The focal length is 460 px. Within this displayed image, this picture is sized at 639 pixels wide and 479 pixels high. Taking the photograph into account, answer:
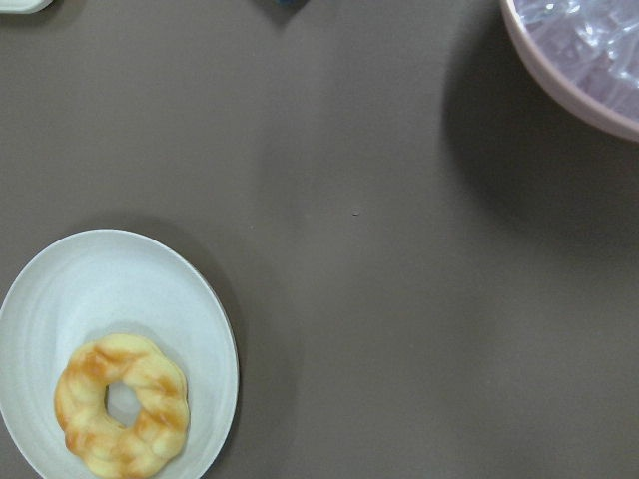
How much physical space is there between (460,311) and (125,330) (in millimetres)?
250

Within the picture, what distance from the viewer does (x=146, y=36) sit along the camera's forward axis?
0.356 m

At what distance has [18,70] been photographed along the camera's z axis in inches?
15.05

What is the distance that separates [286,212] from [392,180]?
7.9 centimetres

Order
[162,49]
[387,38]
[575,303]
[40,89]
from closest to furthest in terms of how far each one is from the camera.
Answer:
[575,303], [387,38], [162,49], [40,89]

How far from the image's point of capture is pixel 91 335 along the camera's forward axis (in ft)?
1.193

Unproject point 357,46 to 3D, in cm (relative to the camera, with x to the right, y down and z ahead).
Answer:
(2.6, -13.3, 32.0)

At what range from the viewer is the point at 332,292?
0.325 metres

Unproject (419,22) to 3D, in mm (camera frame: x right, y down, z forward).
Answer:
(67, -145, 310)

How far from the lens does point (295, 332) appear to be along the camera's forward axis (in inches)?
13.02

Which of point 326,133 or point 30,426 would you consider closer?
point 326,133

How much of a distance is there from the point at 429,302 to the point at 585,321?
0.096 m

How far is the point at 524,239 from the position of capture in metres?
0.297

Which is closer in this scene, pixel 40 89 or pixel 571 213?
pixel 571 213

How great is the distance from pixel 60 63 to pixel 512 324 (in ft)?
1.300

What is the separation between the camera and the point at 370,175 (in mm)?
319

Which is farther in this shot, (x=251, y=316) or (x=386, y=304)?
(x=251, y=316)

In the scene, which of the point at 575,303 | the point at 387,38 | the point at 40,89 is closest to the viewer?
the point at 575,303

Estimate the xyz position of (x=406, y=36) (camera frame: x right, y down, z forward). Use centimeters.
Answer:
(5.8, -13.7, 31.2)

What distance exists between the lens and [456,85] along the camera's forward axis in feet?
1.002

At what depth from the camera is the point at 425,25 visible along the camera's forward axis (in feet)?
1.016

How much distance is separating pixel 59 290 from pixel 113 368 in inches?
3.28

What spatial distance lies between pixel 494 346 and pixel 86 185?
0.328 m
